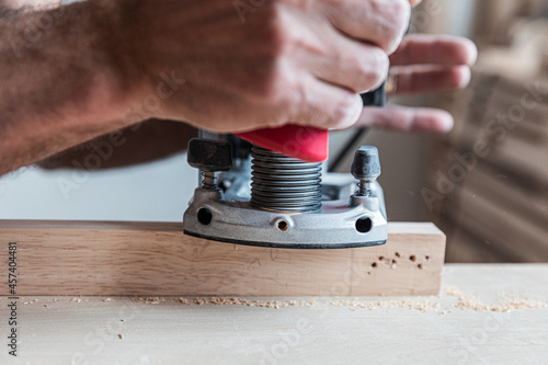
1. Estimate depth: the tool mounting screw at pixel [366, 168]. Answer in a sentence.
It's about 65.2 centimeters away.
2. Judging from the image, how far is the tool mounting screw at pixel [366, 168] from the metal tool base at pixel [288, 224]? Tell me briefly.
About 7.6 centimeters.
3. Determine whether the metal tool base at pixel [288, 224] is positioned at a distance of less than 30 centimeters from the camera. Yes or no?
no
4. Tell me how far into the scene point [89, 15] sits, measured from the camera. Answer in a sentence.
I'd say 59.1 centimeters.
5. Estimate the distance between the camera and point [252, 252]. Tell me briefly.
Close to 69.0 centimeters.
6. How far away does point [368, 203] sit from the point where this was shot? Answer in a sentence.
I'd estimate 66.1 centimeters.
